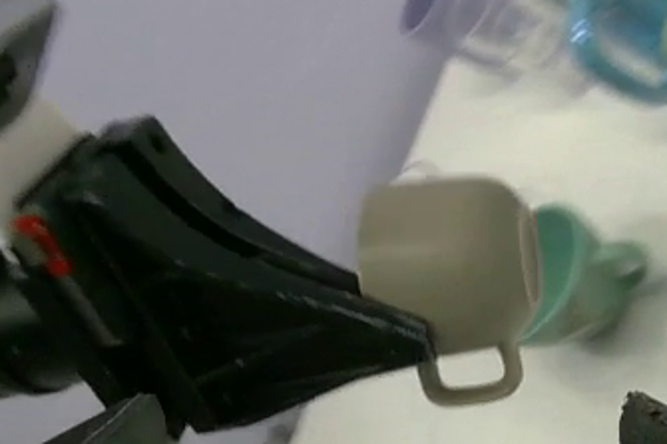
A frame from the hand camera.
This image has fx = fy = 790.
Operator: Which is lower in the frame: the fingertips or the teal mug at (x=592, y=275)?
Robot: The fingertips.
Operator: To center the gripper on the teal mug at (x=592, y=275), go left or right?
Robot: Right.
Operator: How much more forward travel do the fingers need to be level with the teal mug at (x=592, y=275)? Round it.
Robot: 20 cm.
